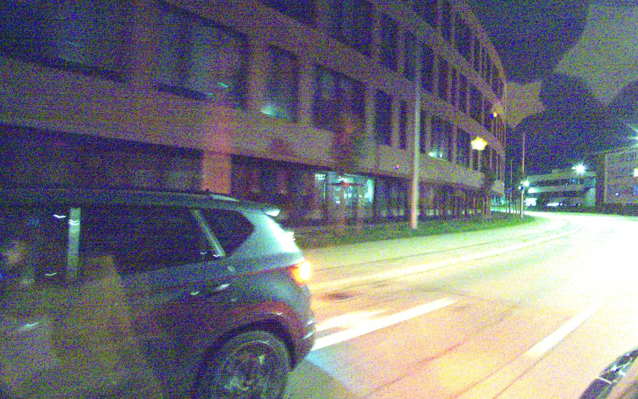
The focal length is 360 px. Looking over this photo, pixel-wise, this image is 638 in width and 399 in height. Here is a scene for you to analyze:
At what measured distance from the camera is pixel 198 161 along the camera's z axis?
47.7 ft

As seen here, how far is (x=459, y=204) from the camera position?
33.9 meters

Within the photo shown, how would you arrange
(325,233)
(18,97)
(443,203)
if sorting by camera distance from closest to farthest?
(18,97) < (325,233) < (443,203)

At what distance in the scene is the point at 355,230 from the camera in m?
14.9

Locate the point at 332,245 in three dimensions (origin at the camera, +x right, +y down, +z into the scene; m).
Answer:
(0.43, 1.42, 11.24)

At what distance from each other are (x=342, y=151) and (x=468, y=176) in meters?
18.9

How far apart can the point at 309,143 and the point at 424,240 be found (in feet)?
21.0

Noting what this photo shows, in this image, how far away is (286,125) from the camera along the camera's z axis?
14880mm

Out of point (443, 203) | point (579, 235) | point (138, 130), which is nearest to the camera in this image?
point (138, 130)

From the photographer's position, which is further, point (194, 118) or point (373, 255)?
point (194, 118)

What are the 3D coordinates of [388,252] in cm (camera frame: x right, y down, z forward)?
(189, 138, 960)

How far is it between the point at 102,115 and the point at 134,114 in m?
0.84

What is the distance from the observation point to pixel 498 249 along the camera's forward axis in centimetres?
1117

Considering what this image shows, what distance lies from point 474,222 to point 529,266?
50.3ft

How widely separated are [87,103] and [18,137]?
263 centimetres

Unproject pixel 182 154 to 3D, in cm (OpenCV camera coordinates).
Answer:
(-531, -168, 1390)

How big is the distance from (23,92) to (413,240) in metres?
12.2

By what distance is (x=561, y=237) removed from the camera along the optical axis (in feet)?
55.2

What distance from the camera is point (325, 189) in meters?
19.3

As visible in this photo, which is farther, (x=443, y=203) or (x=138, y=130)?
(x=443, y=203)

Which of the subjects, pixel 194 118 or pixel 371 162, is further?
pixel 371 162

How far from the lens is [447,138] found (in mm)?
26245

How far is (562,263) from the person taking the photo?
358 inches
